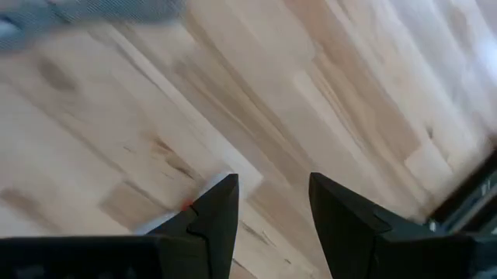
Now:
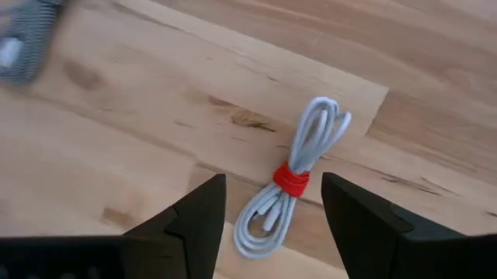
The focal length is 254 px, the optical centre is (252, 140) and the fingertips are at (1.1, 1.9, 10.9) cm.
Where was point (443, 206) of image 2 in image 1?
[267, 251]
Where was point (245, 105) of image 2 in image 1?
[180, 154]
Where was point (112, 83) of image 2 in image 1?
[84, 95]
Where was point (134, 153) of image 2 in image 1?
[72, 154]
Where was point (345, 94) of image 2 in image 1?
[241, 171]
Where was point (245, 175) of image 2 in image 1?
[160, 199]
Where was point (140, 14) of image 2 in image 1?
[133, 62]
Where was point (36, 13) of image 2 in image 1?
[45, 14]
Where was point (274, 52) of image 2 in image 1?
[212, 130]
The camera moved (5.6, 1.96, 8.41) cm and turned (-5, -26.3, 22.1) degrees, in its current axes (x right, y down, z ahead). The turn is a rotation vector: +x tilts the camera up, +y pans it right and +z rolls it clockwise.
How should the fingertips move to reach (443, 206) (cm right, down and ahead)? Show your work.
Match in image 1: (267, 251)
Lens distortion: small
Corrected for the turn = (267, 251) rotated by (5, 26.3, -22.1) degrees = (437, 203)
Parallax in x = 437 - 443 = -6 px, too small to triangulate
Depth by eye: about 16.6 cm
Right of the camera = (x - centre x) * depth / focal length = (443 - 252) * 16.6 / 254 = 12.5 cm
Down from the camera = (y - centre y) * depth / focal length = (206 - 140) * 16.6 / 254 = 4.3 cm
From the fingertips = (right, down, depth) - fingertips = (12.5, 4.3, 16.6) - (1.1, 1.9, 10.9) = (11.4, 2.4, 5.7) cm
Is that point where the fingertips would close? no
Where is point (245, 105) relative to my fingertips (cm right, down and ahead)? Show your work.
Match in image 1: (180, 154)
Lens distortion: small
Corrected for the turn = (180, 154) rotated by (5, 26.3, -22.1) degrees = (302, 135)
Parallax in x = 302 - 245 = 57 px
Pixels from centre = 302 - 252 = 50 px
Depth = (focal length * move right - pixels from centre * move ahead) / parallax = (254 * 5.6 - 50 * 8.41) / 57 = (1422.4 - 420.5) / 57 = 1001.9 / 57 = 17.6 cm
Right of the camera = (x - centre x) * depth / focal length = (245 - 252) * 17.6 / 254 = -0.5 cm
Down from the camera = (y - centre y) * depth / focal length = (105 - 140) * 17.6 / 254 = -2.4 cm
From the fingertips = (right, down, depth) - fingertips = (-0.5, -2.4, 17.6) - (1.1, 1.9, 10.9) = (-1.6, -4.3, 6.7) cm
Is that point where the fingertips would close? no
